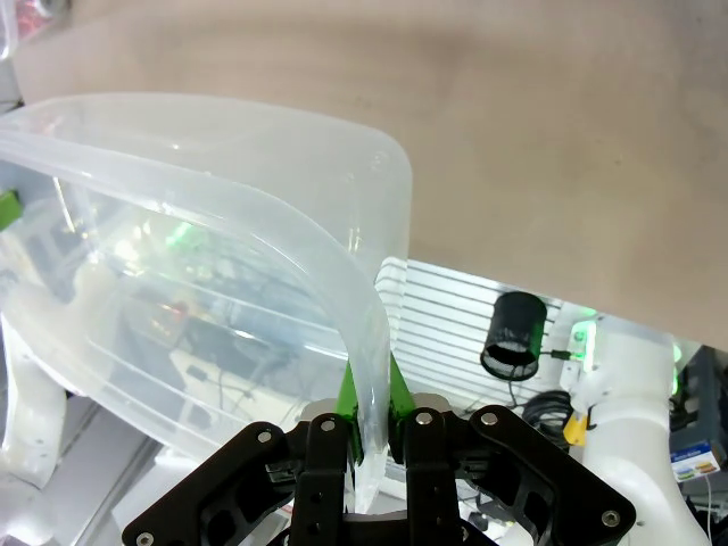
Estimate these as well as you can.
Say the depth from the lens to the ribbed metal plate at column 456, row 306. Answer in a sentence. It's roughly 62.4 cm from the lens.
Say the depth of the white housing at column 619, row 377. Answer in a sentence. It's roughly 41.5 cm from the lens.
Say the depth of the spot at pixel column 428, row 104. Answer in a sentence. It's roughly 29.1 cm from the lens.
